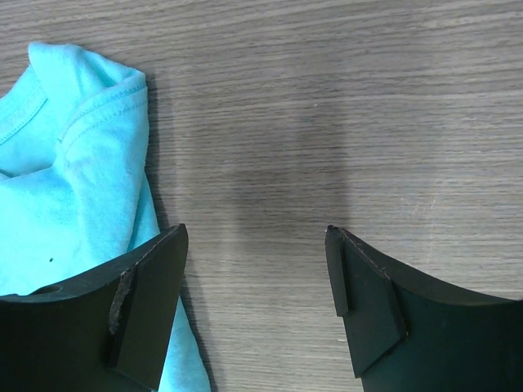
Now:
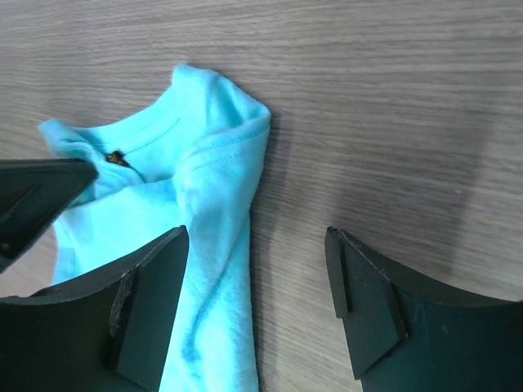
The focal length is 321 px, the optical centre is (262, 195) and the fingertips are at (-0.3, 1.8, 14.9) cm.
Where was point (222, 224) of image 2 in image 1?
[122, 182]
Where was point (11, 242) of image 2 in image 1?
out of view
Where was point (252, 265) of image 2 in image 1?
[163, 226]
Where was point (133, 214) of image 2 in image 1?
[12, 211]
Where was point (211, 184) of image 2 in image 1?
[100, 146]
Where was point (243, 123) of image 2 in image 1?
[119, 83]
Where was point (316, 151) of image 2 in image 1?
[199, 100]
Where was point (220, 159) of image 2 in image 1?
[105, 118]
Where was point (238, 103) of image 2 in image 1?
[109, 69]
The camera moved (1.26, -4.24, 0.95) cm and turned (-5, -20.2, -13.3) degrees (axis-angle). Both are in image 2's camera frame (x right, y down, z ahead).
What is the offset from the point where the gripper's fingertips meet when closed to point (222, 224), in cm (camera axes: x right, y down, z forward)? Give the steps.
In image 1: (122, 182)
Lens distortion: small
Corrected for the turn = (122, 182) rotated by (5, 20.2, 13.3) degrees = (251, 139)
Shift in y = 139 - 224 = -85 px
Pixels from centre = 139 - 195 = -56 px
Depth = (focal length * move down - pixels from centre * move ahead) / shift = (321 * (-4.24) - (-56) * 0.95) / (-85) = (-1361.04 - (-53.2)) / (-85) = -1307.84 / (-85) = 15.4 cm
Right of the camera = (x - centre x) * depth / focal length = (222 - 262) * 15.4 / 321 = -1.9 cm
Down from the camera = (y - centre y) * depth / focal length = (224 - 195) * 15.4 / 321 = 1.4 cm
From the fingertips = (right, down, depth) - fingertips = (-1.9, 1.4, 15.4) - (-0.3, 1.8, 14.9) = (-1.6, -0.4, 0.5) cm
Would the fingertips close on that exact spot? maybe
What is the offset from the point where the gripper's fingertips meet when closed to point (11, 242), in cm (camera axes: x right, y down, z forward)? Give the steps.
In image 1: out of view, so can't triangulate
Depth by eye: about 20.5 cm
Right of the camera: about -16.2 cm
Down from the camera: about 3.1 cm
From the fingertips = (right, down, depth) - fingertips = (-16.2, 3.1, 20.5) - (-0.3, 1.8, 14.9) = (-15.9, 1.3, 5.6) cm
Would the fingertips close on that exact spot? no
